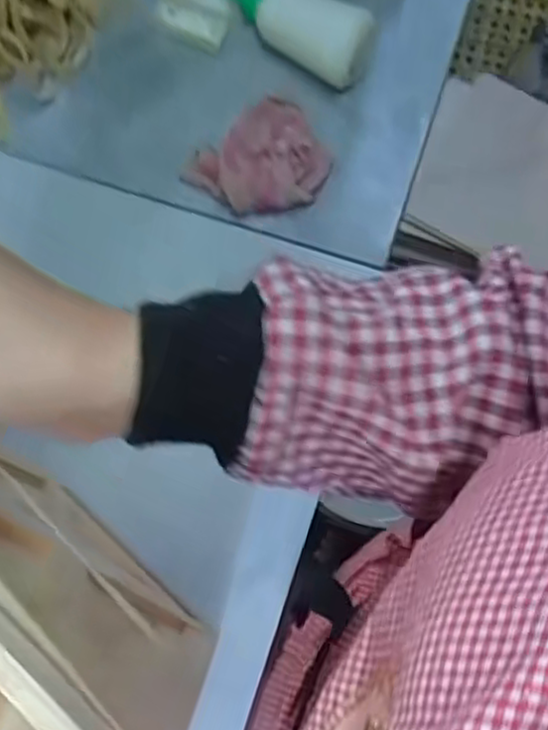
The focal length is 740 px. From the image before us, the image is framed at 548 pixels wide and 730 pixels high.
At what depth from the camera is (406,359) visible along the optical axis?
0.890 ft

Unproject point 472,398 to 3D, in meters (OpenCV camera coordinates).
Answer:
(0.074, 0.012, 0.274)

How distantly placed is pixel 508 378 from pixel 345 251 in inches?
15.79

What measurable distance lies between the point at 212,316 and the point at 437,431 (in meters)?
0.094

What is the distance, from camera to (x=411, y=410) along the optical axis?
0.901 ft

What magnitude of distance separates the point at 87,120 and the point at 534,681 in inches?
25.54

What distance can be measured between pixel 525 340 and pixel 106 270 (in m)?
0.512

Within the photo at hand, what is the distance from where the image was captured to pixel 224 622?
0.581 meters

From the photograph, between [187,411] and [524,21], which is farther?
[524,21]

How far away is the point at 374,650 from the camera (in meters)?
0.257

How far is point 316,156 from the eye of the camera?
2.173ft

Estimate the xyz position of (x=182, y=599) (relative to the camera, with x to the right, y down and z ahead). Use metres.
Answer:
(-0.075, 0.193, 0.608)

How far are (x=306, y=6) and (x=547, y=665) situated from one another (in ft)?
2.047

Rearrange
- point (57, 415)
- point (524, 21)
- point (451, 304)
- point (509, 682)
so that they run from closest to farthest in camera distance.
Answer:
1. point (509, 682)
2. point (57, 415)
3. point (451, 304)
4. point (524, 21)

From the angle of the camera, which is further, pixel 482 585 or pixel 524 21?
pixel 524 21

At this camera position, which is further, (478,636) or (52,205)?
(52,205)

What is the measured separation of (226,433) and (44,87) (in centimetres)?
53.1

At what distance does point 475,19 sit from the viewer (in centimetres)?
121.3

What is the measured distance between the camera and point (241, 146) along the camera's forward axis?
65.6 centimetres

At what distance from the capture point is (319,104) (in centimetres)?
68.8

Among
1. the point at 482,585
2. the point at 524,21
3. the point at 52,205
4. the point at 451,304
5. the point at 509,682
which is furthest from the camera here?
the point at 524,21

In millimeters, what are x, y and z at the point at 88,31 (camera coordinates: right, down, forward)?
(-171, -308, 707)

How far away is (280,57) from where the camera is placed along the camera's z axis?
691 millimetres
